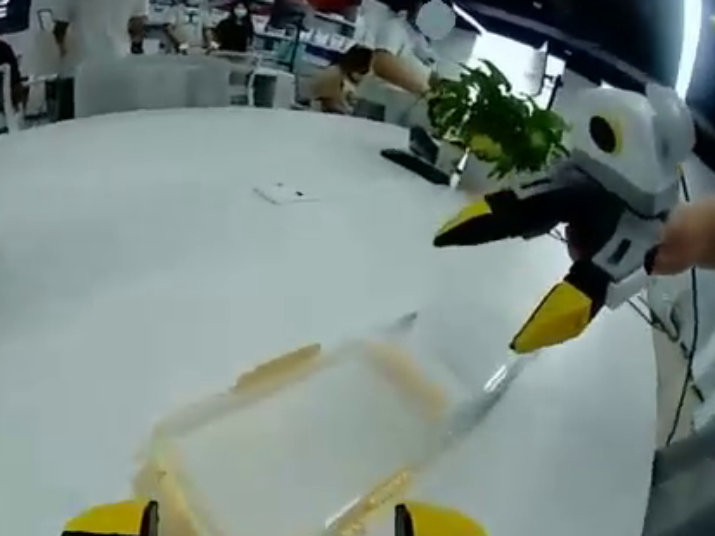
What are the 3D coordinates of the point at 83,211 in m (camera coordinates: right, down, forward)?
(-0.293, -0.078, 0.321)

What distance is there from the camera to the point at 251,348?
0.244m

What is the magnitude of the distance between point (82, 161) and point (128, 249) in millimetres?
295

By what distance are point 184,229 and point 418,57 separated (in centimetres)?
160.9

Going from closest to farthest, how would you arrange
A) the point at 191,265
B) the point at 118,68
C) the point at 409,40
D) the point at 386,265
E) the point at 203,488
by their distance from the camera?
the point at 203,488, the point at 191,265, the point at 386,265, the point at 118,68, the point at 409,40

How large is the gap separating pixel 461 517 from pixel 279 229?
0.348m

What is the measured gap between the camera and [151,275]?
270mm

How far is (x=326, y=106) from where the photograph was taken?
2395mm

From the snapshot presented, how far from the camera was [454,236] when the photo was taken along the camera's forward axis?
0.245 m

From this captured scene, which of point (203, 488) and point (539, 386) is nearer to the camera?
point (203, 488)

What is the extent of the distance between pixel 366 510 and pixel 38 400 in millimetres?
210

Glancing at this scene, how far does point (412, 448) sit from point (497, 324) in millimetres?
216

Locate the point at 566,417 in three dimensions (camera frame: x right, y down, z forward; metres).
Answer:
(0.217, 0.131, 0.300)

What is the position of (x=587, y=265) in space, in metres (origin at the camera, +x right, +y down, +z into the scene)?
(0.130, -0.008, 0.177)

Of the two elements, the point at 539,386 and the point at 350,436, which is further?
the point at 539,386

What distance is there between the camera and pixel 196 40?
3600mm

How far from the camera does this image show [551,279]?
0.587 m

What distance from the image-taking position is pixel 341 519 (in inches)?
6.42

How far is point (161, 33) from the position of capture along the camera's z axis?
12.492ft

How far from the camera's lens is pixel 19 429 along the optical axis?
0.126m

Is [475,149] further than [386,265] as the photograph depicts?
Yes

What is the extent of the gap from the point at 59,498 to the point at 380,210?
1.647 feet

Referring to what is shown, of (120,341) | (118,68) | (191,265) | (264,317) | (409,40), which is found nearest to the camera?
(120,341)
